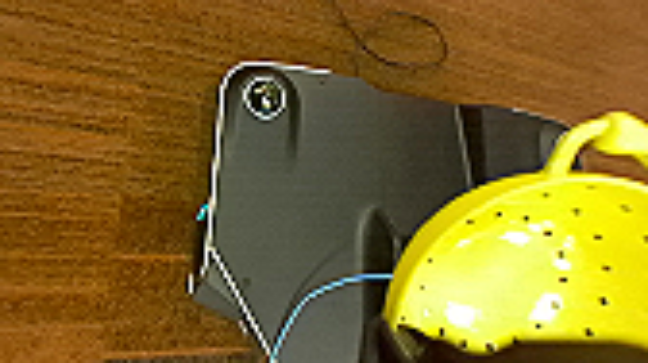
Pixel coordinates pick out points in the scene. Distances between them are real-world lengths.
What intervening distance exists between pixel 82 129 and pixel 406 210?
1.902 ft

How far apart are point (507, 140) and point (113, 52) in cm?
72.6

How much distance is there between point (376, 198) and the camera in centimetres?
48.8

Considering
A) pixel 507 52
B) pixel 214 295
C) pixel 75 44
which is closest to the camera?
pixel 214 295

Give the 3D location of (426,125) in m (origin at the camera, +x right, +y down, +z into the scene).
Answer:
(0.171, -0.094, 0.584)

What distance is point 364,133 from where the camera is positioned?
518mm

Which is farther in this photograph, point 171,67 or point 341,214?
point 171,67

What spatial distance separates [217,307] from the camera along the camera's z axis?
40.9 cm

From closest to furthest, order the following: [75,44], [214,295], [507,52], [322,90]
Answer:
[214,295] < [322,90] < [75,44] < [507,52]

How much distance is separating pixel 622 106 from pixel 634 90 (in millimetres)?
62

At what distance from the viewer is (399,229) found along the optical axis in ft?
1.568

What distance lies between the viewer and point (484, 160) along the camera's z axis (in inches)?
22.95

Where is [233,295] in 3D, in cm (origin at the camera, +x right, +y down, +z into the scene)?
(-10.1, 12.7, 39.0)

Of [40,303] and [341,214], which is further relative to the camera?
[40,303]

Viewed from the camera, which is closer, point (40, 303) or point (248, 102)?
point (248, 102)

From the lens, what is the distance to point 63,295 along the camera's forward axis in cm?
60.6

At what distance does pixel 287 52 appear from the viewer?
0.758 meters

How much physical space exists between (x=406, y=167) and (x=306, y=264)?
0.738 feet

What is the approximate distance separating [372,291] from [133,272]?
454mm

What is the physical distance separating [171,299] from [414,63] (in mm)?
738

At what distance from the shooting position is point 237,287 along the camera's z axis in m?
0.392

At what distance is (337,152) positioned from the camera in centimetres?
48.7

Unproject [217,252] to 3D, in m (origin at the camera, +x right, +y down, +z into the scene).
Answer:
(-0.119, 0.080, 0.394)
